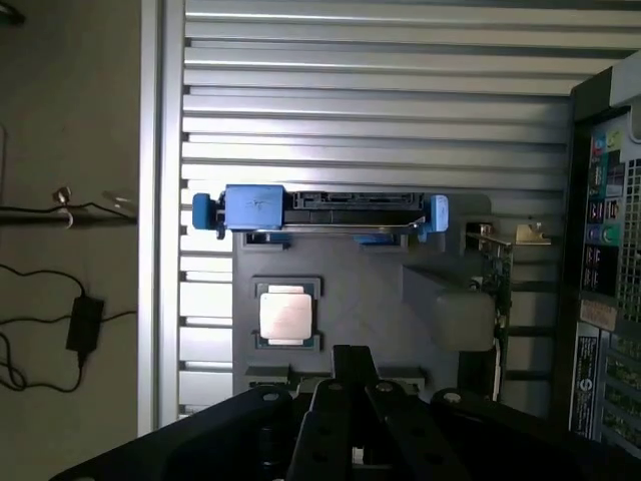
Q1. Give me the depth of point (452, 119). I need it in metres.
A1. 0.33m

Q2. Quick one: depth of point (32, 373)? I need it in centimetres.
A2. 121cm

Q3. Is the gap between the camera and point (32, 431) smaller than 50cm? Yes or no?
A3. no

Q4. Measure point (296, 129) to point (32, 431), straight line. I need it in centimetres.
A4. 142cm

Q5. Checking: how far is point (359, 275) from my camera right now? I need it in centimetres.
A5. 33cm

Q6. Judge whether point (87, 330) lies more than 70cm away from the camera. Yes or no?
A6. yes

